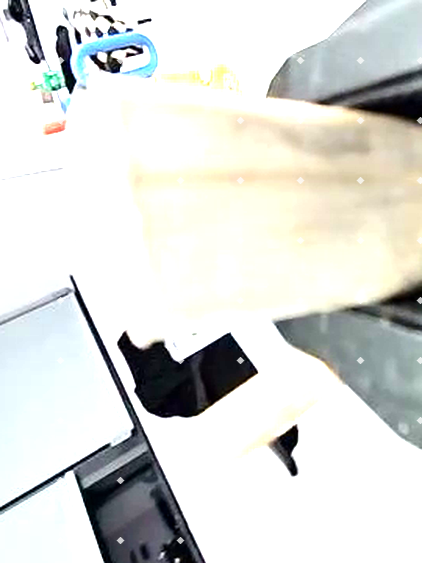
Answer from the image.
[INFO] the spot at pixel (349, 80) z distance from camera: 5.7 cm.
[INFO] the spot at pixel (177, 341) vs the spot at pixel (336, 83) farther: The spot at pixel (177, 341).
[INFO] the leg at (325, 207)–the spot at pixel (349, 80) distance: 1.7 cm.
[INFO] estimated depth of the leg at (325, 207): 5.7 cm.
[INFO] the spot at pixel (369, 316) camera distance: 6.0 cm.
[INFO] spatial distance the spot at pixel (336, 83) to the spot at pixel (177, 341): 72.9 cm.
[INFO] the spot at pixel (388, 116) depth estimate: 5.8 cm.
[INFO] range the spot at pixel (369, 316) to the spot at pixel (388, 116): 2.6 cm.
